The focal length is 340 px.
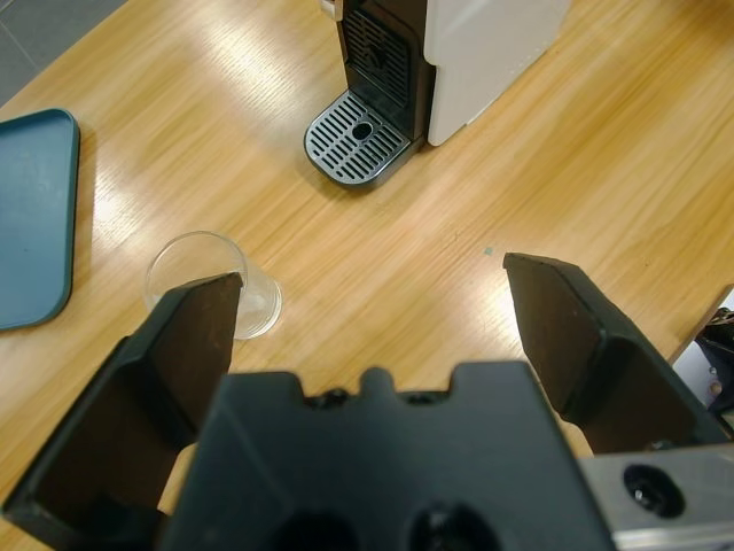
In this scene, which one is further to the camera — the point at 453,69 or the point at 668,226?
the point at 668,226

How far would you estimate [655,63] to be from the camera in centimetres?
33.6

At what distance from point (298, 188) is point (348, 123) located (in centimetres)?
7.6

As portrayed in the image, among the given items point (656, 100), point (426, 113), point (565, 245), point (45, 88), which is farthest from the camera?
point (45, 88)

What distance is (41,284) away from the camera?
1.077 feet

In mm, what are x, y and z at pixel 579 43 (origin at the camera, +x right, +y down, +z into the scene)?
(213, -264, 347)

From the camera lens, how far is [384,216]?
12.68 inches

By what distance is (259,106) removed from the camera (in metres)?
0.356

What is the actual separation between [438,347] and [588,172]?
0.217 meters

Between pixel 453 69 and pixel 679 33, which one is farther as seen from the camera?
pixel 679 33

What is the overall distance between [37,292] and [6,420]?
12.3cm

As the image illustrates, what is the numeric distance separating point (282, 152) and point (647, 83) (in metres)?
0.372

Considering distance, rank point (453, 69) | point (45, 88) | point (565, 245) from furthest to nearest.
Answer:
1. point (45, 88)
2. point (565, 245)
3. point (453, 69)

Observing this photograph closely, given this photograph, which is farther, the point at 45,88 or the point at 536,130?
the point at 45,88

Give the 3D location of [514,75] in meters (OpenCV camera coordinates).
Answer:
(0.136, -0.216, 0.329)

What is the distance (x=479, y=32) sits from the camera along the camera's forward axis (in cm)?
23.3

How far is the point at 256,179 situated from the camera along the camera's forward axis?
1.110ft

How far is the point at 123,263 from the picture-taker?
1.079 ft

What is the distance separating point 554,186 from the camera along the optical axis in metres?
0.317

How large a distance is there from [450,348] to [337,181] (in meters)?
0.178

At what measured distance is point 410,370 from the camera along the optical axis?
29.2 centimetres

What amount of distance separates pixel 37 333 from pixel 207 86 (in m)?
0.302

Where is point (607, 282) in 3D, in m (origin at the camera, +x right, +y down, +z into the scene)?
(0.203, -0.013, 0.296)
